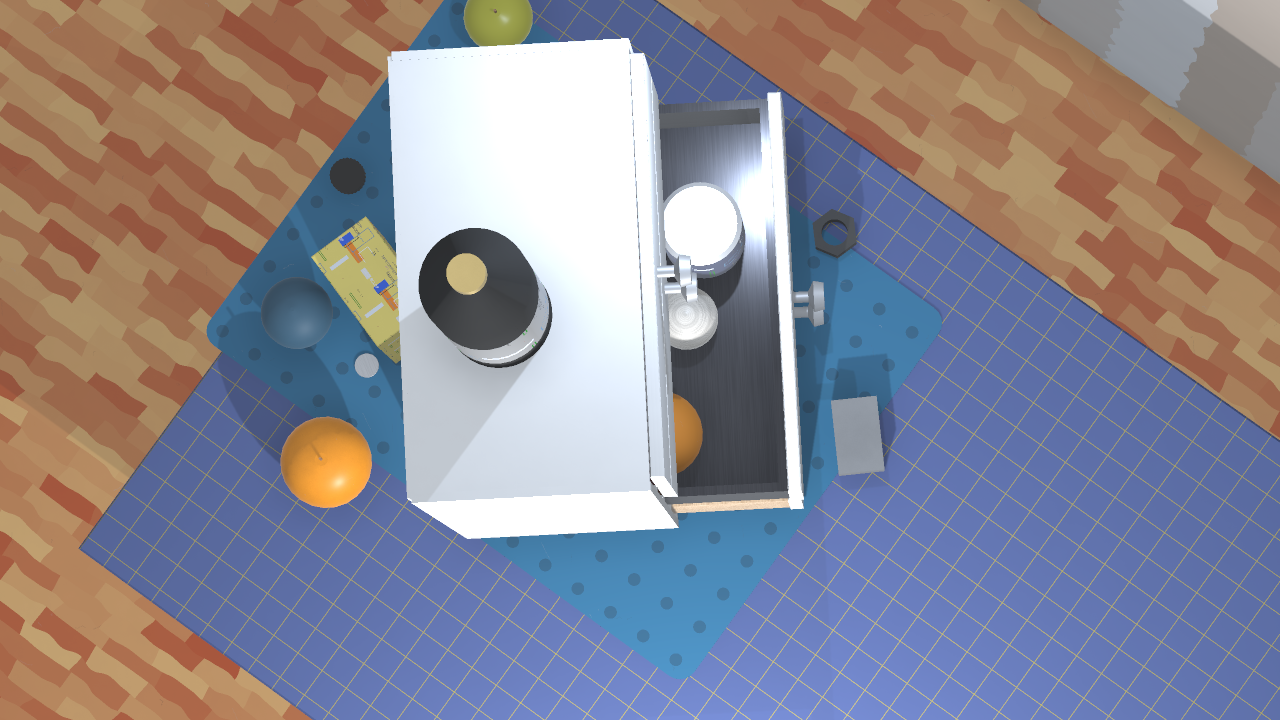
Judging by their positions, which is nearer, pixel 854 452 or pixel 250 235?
pixel 854 452

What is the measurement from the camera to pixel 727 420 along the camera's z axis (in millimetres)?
4339

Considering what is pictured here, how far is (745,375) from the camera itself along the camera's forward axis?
434.2 cm

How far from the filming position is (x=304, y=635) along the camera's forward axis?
4483 millimetres

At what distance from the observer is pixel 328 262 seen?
434.5 centimetres

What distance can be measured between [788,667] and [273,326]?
57.0 centimetres

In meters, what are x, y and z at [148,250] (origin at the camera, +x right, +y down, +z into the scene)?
(-0.540, -0.120, 5.306)

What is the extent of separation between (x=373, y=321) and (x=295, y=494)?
207 millimetres

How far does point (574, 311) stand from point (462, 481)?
167mm

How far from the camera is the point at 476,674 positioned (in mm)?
4471

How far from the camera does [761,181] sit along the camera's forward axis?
4358 millimetres

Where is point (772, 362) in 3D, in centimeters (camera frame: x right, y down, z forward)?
(11.9, 0.2, 434.2)

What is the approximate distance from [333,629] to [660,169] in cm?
58.3

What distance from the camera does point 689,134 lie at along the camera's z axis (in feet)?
14.32

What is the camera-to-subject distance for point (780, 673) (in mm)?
4456

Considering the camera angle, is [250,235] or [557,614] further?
[250,235]

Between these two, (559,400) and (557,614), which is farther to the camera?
(557,614)

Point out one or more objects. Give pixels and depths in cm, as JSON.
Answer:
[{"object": "ball", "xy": [691, 320], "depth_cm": 429.3}, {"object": "box", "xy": [366, 282], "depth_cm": 434.2}]
